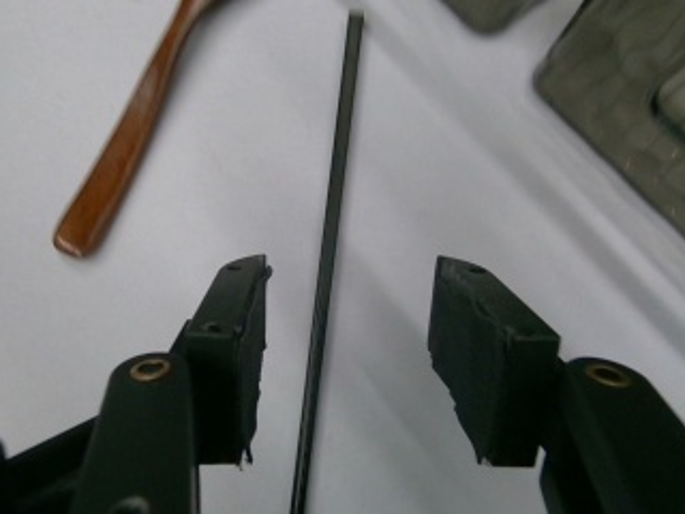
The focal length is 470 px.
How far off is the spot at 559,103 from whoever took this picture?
approx. 174 mm
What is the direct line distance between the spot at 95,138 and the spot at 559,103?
approx. 173 mm
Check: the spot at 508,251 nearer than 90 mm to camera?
no
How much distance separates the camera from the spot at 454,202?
approx. 168 mm
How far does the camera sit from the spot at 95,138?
approx. 171 mm
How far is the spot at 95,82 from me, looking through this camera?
approx. 176 mm
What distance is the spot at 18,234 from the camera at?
approx. 163 mm
